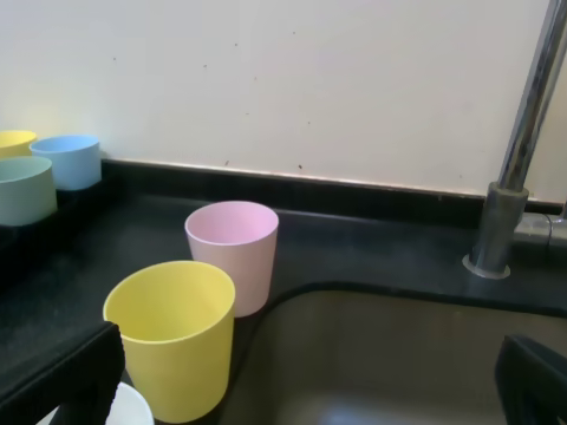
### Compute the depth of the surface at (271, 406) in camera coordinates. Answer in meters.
0.27 meters.

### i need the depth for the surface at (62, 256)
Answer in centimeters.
42 centimeters.

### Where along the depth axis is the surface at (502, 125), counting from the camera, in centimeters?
44 centimeters.

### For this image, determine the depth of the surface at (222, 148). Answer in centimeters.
53 centimeters.

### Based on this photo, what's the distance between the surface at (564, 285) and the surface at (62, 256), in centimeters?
52 centimeters.

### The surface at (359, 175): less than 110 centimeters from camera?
Yes.

